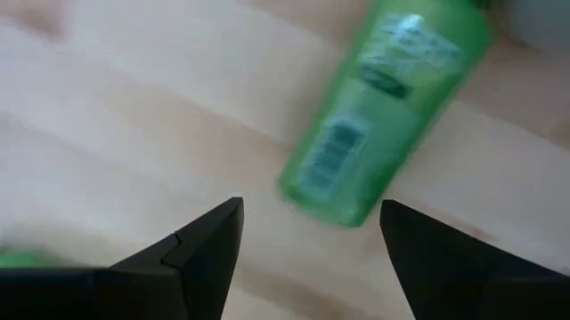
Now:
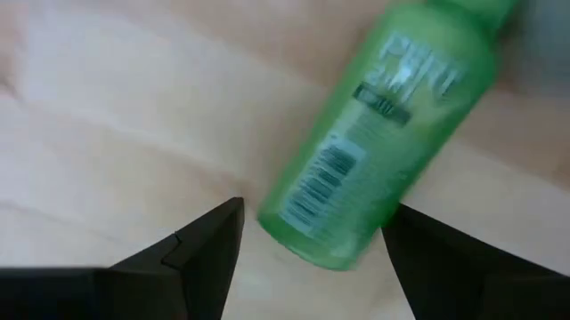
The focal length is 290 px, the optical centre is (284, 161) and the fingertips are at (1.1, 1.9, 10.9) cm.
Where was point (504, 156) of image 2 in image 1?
[506, 117]
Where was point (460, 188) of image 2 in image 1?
[463, 147]
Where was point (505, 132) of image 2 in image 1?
[507, 93]
